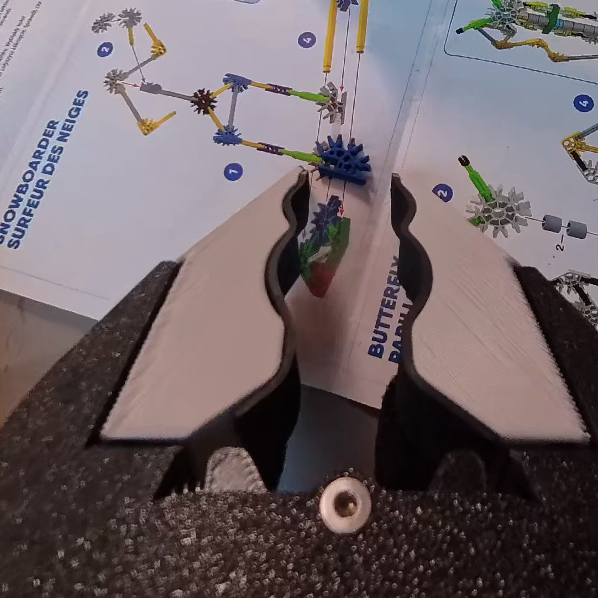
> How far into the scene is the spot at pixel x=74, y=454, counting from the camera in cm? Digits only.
7.0
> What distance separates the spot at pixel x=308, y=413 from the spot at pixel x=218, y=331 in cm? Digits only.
7.3
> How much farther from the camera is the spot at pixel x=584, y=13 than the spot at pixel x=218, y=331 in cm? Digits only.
5.5
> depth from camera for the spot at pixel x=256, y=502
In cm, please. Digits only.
5.8
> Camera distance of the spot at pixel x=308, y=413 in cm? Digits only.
14.8
